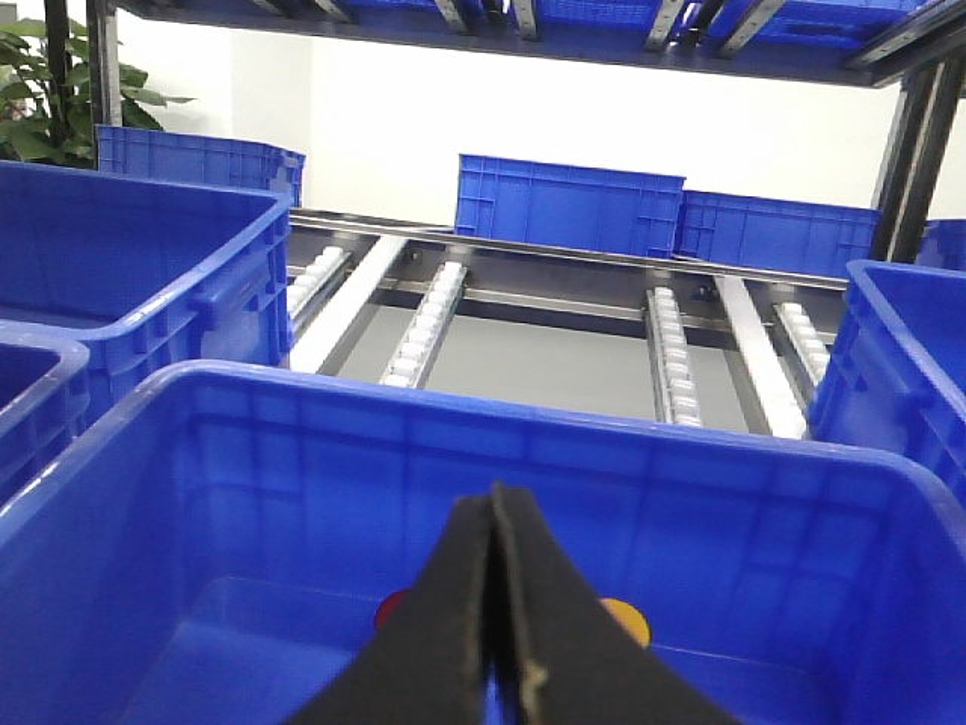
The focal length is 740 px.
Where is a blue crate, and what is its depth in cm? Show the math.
Position in the image: (598, 210)
Edges: (460, 195), (676, 218)
Size in pixels = √((676 - 460)² + (218 - 195)²) = 217 px
True size ≈ 37.7 cm
Distance = focal length × true size / size in pixels = 740 × 37.7 / 217 = 128.6 cm
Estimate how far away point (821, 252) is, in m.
1.532
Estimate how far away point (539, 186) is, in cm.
128.3
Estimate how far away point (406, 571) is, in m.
0.459
